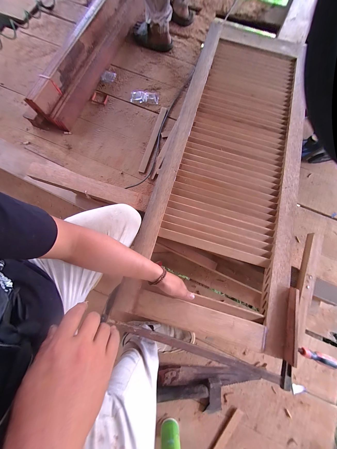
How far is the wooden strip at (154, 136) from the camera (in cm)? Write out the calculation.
Opposite edges: (164, 107), (141, 172)
Physical size ≈ 35.6 cm
Size in the image = √((164 − 141)² + (172 − 107)²) = 69 px
Focal length ≈ 150 px
Distance = focal length × physical size ÷ size in the image = 150 × 35.6 ÷ 69 = 77.4 cm
